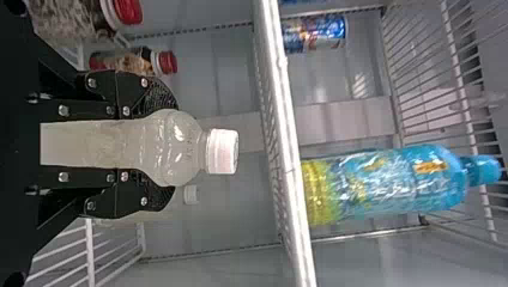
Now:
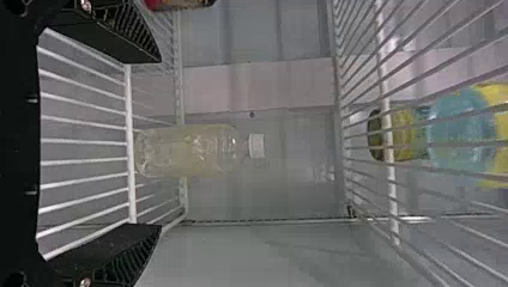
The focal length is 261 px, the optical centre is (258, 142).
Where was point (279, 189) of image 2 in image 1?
[224, 223]
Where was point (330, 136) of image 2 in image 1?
[263, 175]
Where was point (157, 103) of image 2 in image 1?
hidden
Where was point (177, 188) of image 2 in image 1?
[135, 230]
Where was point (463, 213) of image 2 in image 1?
[369, 231]
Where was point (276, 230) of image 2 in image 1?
[217, 259]
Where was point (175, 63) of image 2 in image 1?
hidden
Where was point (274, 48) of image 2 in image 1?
[214, 104]
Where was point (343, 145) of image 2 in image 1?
[271, 183]
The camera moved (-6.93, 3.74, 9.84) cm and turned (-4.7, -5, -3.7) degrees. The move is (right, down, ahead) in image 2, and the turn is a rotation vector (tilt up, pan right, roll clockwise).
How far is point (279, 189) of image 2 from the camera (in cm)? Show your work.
In image 1: (224, 223)
Lens distortion: small
Without the rotation = (224, 223) rotated by (4.7, 5, 3.7) degrees = (243, 198)
Parallax in x = 243 − 279 = -36 px
Pixels from centre = 243 − 258 = -15 px
Depth = (focal length × move right − pixels from centre × move ahead) / parallax = (261 × (-6.93) − (-15) × 9.84) / (-36) = (-1808.73 − (-147.6)) / (-36) = -1661.13 / (-36) = 46.1 cm
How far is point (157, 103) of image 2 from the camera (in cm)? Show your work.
In image 1: hidden, so can't triangulate
Depth ≈ 46.0 cm
